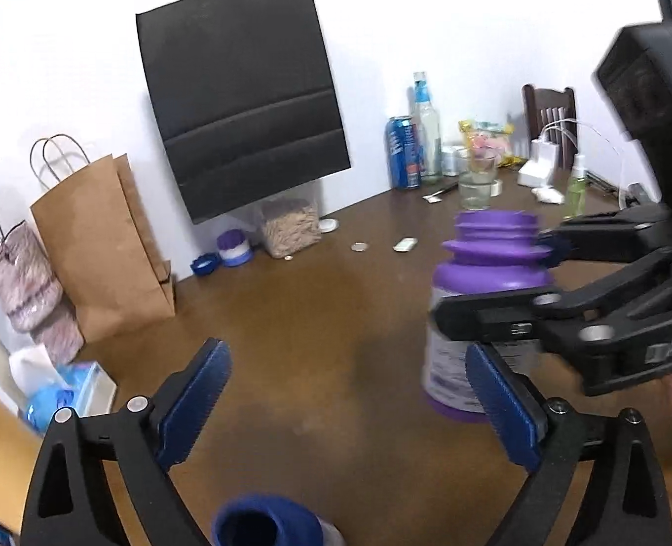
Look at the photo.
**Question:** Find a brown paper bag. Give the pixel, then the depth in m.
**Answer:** (102, 248), 0.358 m

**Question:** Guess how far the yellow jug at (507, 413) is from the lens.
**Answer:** Yellow jug not found

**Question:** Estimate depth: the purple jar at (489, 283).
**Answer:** Around 0.109 m

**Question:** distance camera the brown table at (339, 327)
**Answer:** Around 0.355 m

